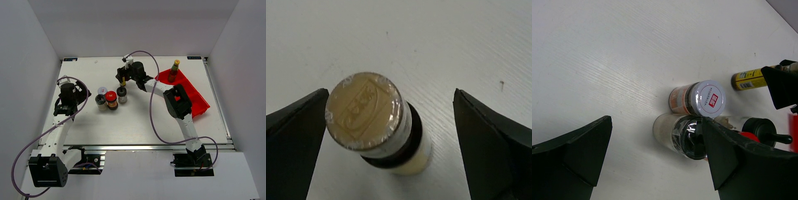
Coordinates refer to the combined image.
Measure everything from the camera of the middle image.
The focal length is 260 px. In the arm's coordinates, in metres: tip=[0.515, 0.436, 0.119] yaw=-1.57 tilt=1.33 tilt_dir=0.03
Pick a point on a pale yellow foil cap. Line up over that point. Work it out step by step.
Pale yellow foil cap: at (366, 114)
Where the gripper would land: (406, 128)
Offset right in the picture ~ 0.001 m
Offset up in the picture ~ -0.026 m (as if seen from straight overhead; perspective puts the point's pixel above the landing spot)
Picture right, in the arm's axes = (cos(yaw), sin(yaw)) = (cos(-1.57), sin(-1.57)) = (0.001, -1.000)
Picture up, in the arm's axes = (-sin(yaw), cos(yaw)) = (1.000, 0.001)
Move = offset right * picture right + offset up * picture up = 0.001 * (0.001, -1.000) + (-0.026) * (1.000, 0.001) = (-0.026, -0.001) m
Target = tip + move = (0.515, 0.436) + (-0.026, -0.001) = (0.489, 0.435) m
Length of the move = sqrt((-0.026)**2 + (-0.001)**2) = 0.026 m
Already lined up (within 0.02 m)? 0.026 >= 0.02, so no
